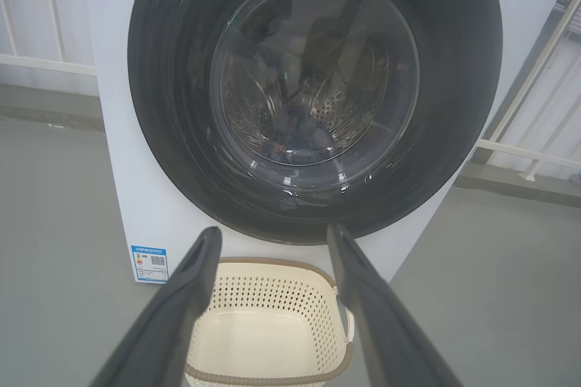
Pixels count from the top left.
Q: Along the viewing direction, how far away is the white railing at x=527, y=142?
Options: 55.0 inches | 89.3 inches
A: 55.0 inches
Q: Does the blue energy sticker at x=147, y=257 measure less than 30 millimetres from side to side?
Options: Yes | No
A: No
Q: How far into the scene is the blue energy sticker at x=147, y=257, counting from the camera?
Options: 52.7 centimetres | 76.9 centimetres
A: 52.7 centimetres
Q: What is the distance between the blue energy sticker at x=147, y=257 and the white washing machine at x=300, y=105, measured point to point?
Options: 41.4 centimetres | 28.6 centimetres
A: 41.4 centimetres
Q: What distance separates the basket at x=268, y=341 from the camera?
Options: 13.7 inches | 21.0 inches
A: 21.0 inches
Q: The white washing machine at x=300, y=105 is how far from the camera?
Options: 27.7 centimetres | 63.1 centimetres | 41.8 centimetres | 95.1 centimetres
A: 41.8 centimetres
